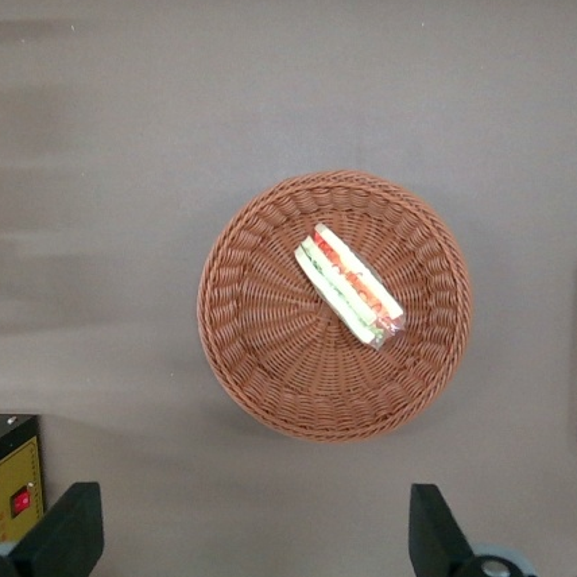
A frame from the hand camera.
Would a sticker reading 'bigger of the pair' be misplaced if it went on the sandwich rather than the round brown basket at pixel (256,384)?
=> yes
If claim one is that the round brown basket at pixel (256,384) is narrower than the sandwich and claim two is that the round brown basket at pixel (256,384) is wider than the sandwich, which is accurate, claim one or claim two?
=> claim two
